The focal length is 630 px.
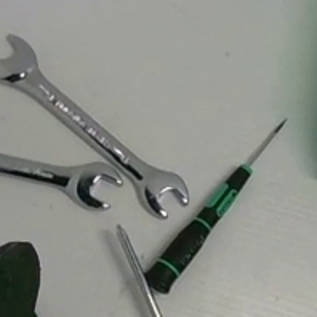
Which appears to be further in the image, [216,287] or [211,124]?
[211,124]

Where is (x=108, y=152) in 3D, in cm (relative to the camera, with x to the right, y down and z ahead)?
(-3.0, -0.3, 39.3)

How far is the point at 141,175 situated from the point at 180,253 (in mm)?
56

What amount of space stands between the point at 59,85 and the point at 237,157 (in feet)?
0.397

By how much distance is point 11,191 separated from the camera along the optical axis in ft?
1.247

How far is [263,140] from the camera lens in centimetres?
41.3

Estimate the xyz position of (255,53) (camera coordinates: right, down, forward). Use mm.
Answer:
(68, -73, 434)

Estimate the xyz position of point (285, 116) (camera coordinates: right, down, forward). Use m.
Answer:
(0.087, -0.029, 0.421)

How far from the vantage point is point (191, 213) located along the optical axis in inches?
15.37

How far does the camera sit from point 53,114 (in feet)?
1.307

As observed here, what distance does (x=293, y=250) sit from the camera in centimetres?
39.1

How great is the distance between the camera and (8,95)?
0.399 m

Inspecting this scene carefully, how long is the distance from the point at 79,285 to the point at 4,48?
15.5 centimetres

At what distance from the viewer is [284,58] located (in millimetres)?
436

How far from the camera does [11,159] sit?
38.3 cm

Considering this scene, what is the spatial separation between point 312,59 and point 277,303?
17.5 centimetres

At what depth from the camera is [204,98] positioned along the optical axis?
41.7cm

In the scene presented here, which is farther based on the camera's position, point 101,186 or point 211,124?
point 211,124

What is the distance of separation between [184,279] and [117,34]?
167 mm

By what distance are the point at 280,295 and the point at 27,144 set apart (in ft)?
0.589
